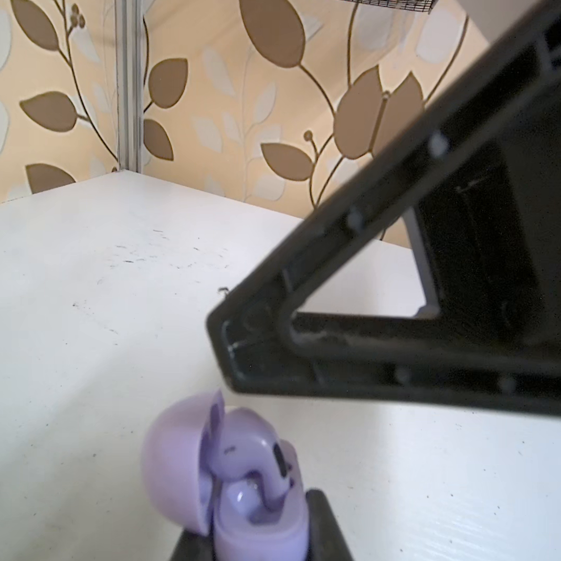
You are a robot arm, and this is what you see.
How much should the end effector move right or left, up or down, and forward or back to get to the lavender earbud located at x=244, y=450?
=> Move the gripper 0.4 centimeters to the left, 2.3 centimeters up and 0.1 centimeters back.
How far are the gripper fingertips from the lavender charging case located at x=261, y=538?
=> My estimate: 2.6 centimeters.
